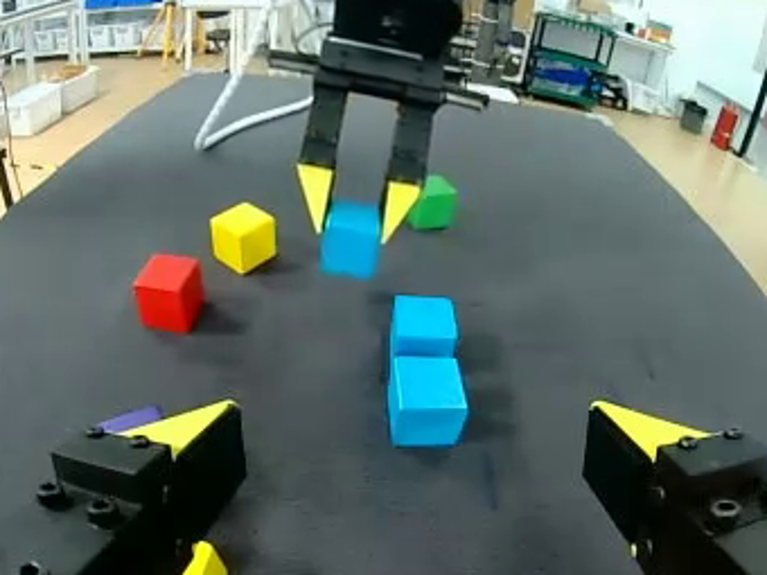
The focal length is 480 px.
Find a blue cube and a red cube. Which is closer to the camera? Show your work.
Blue cube: pixel (425, 388), depth ~ 19.8 cm
Red cube: pixel (170, 282), depth ~ 22.3 cm
Depths: 19.8 < 22.3
Answer: blue cube
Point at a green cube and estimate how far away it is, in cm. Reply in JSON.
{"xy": [434, 208], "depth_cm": 35.5}
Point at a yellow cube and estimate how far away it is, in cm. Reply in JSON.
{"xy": [244, 231], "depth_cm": 27.4}
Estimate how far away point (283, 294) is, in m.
0.278
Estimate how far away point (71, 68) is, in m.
2.588
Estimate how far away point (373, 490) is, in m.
0.181
